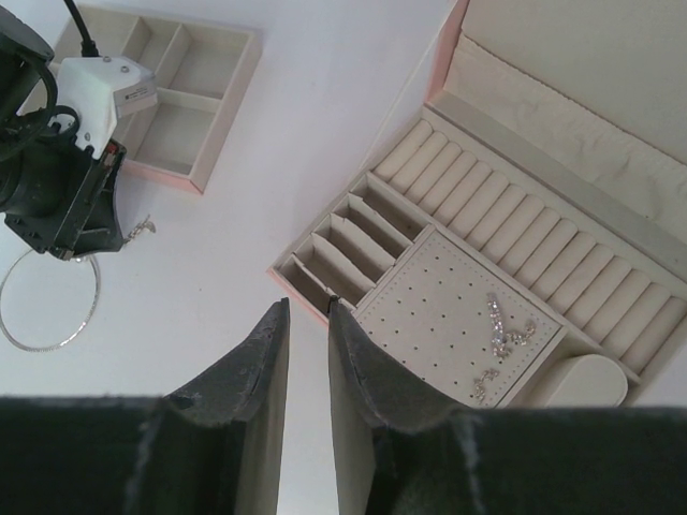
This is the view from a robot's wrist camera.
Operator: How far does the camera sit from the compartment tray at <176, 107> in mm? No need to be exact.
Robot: About 463 mm
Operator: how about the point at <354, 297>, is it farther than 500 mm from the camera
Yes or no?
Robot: No
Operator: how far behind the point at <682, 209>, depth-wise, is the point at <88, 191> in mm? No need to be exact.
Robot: About 44 mm
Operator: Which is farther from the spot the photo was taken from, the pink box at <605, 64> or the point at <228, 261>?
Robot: The point at <228, 261>
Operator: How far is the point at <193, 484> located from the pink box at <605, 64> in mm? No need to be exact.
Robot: About 290 mm
